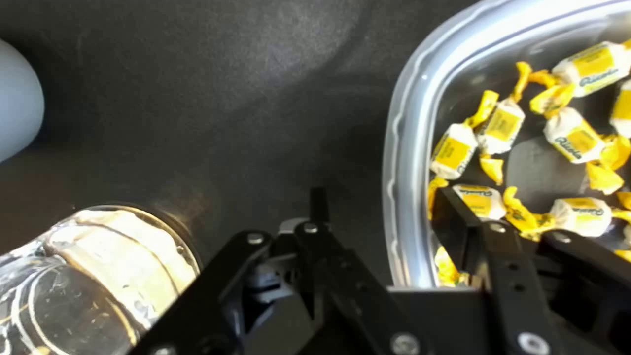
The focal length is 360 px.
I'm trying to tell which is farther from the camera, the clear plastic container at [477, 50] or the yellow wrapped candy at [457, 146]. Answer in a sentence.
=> The yellow wrapped candy is further.
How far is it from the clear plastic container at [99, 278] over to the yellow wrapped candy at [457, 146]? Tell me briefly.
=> About 6.5 inches.
